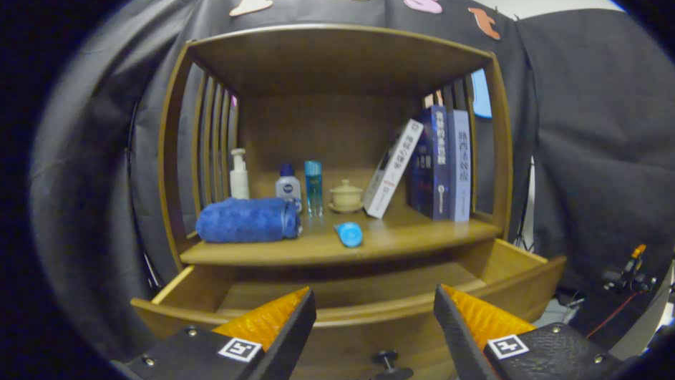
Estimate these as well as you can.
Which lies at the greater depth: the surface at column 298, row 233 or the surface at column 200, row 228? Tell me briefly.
The surface at column 298, row 233 lies farther out.
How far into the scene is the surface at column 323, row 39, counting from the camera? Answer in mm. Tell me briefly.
It's 325mm away.
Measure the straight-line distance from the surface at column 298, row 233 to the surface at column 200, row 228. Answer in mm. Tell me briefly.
Somewhere around 171mm.
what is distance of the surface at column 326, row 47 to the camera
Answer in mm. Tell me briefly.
The surface at column 326, row 47 sits about 357mm away.
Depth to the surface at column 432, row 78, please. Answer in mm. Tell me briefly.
It's roughly 478mm from the lens.
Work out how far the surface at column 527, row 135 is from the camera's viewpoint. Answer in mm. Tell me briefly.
Roughly 827mm.
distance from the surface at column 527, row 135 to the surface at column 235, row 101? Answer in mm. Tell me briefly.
Roughly 1213mm.
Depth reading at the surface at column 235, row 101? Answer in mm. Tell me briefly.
574mm from the camera.
